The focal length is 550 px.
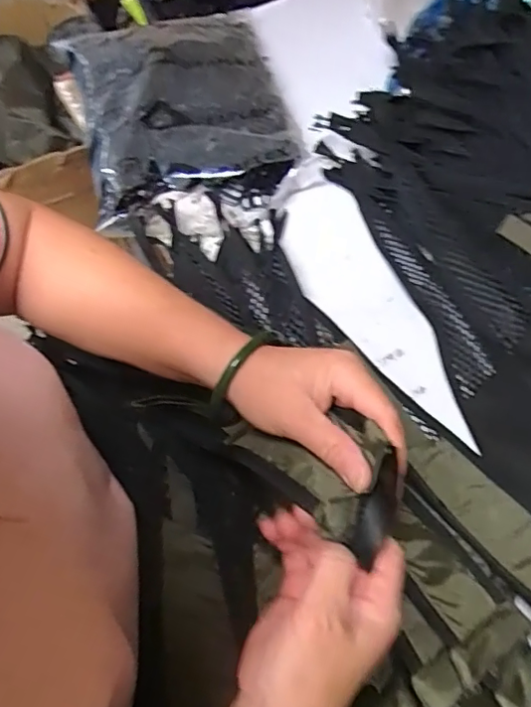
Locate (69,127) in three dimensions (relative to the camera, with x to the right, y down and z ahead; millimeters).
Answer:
(-399, -460, 1121)

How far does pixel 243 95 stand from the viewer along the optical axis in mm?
679

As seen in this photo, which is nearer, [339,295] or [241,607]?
[241,607]

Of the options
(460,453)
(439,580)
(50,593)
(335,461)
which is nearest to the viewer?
(50,593)

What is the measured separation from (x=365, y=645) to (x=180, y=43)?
0.69m

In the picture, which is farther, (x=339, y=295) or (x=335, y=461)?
(x=339, y=295)

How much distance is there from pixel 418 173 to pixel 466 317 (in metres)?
0.17

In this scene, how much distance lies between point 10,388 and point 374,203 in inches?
17.92

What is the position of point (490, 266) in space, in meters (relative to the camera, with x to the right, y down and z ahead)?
(0.217, -0.084, 0.527)

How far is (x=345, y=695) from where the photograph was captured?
0.28 meters

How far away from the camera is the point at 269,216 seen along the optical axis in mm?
634

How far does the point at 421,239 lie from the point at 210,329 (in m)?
0.32

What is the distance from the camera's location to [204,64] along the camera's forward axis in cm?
68.5

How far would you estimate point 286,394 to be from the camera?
32.5cm

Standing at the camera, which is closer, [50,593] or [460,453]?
[50,593]

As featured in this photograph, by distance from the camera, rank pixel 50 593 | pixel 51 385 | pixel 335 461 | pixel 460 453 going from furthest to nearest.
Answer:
1. pixel 460 453
2. pixel 51 385
3. pixel 335 461
4. pixel 50 593

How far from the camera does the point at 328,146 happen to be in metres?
0.67

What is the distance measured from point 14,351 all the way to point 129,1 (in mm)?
1015

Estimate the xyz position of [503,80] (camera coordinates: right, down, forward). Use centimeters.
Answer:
(24.1, -27.7, 55.2)

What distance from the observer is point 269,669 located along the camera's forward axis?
0.29m

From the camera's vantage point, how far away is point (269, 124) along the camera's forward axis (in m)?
0.66

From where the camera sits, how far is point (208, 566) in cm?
43.4

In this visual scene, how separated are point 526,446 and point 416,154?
0.33 m
